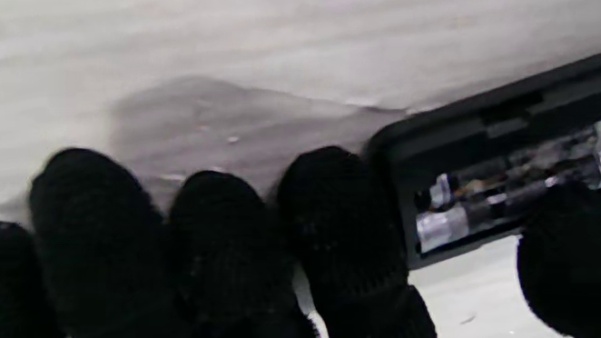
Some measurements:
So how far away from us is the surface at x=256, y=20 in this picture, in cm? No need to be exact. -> 7 centimetres
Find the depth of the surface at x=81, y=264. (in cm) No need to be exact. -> 6 centimetres
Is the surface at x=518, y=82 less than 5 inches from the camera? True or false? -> true
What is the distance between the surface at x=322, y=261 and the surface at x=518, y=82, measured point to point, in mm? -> 47 millimetres
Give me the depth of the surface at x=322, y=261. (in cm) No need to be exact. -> 8 centimetres
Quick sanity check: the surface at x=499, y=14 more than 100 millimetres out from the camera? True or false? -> false
